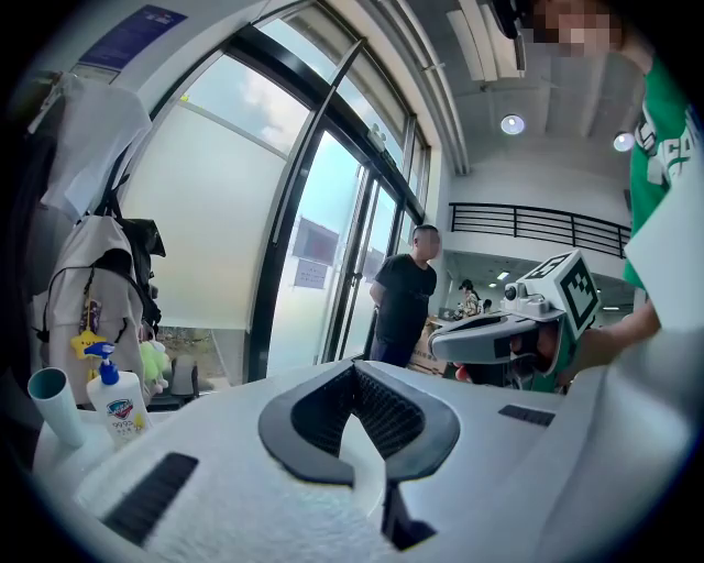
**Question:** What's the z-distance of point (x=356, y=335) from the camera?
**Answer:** About 193.7 cm

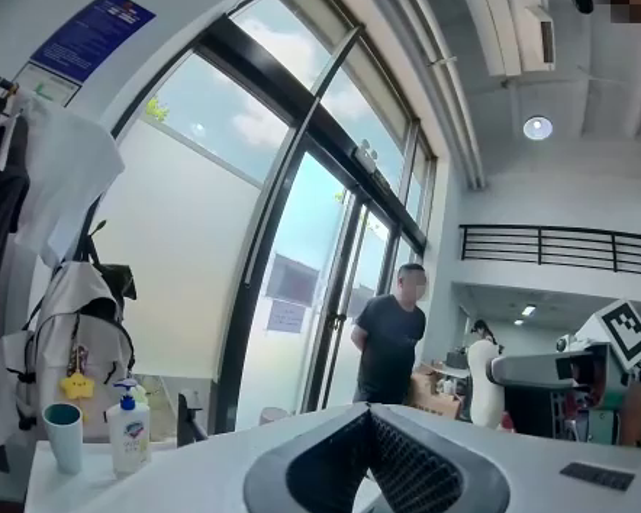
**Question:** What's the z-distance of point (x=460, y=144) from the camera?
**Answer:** About 349.5 cm

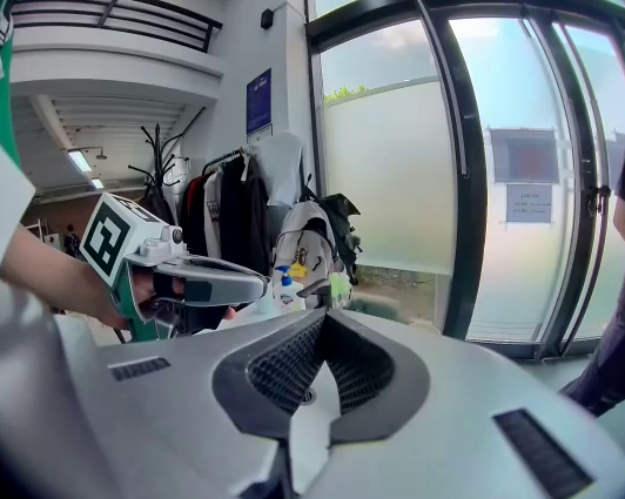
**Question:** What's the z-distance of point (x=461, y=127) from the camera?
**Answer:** About 58.6 cm

